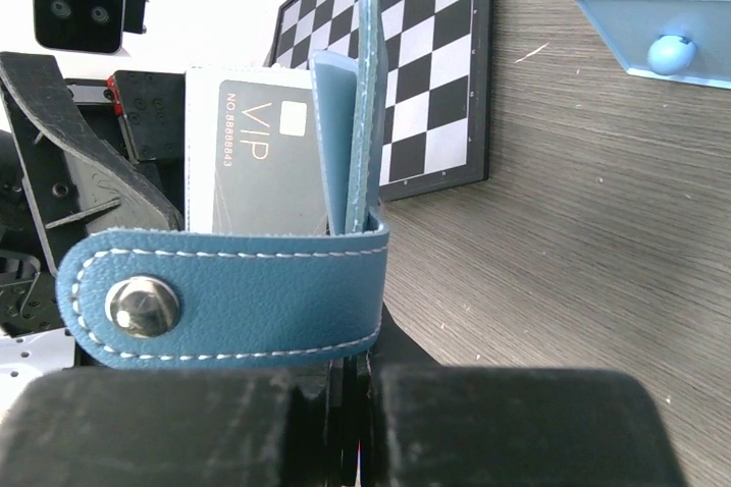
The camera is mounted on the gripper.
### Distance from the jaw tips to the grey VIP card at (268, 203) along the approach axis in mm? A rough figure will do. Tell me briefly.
That'd be 20 mm.

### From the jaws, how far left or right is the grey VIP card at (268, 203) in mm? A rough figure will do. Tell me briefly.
Roughly 27 mm left.

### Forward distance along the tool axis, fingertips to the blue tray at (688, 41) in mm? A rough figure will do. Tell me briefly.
118 mm along the approach axis.

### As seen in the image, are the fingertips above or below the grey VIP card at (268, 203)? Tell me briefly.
The fingertips appear below the grey VIP card at (268, 203) in the image.

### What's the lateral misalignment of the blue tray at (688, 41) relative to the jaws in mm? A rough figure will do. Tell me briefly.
Best guess: 152 mm right.

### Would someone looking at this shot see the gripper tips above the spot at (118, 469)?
Yes.

